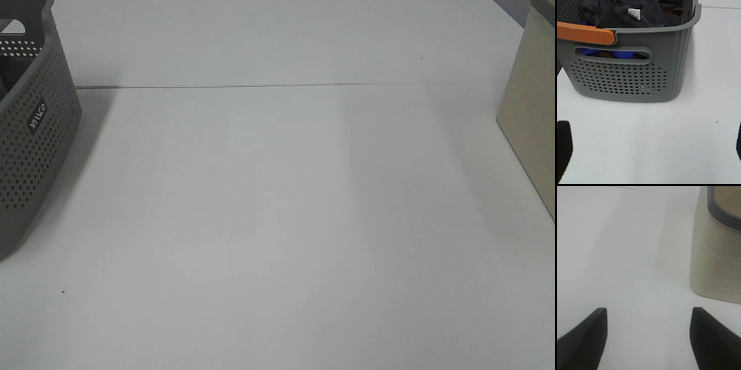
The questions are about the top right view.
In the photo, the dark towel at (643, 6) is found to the left of the gripper.
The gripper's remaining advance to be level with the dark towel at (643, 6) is 0.405 meters.
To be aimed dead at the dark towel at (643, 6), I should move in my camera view up.
